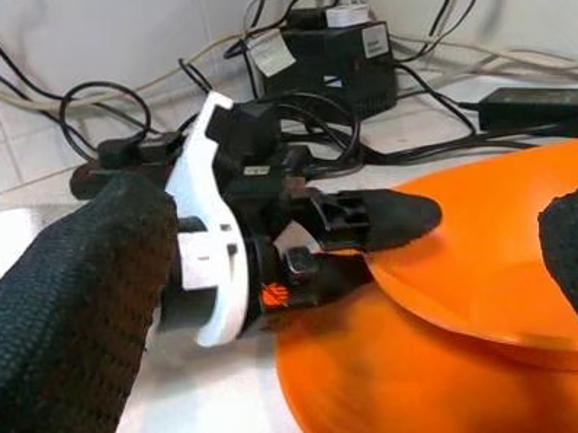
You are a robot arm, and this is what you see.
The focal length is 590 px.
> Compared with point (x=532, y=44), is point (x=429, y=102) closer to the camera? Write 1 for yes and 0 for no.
0
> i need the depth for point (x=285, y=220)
Its depth is about 26.1 centimetres.
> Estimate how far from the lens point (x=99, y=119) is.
About 68.5 centimetres.
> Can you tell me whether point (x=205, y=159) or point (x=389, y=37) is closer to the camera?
Looks like point (x=205, y=159).
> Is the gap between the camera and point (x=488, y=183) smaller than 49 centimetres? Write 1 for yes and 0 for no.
1
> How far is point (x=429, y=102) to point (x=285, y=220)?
~45.6 centimetres
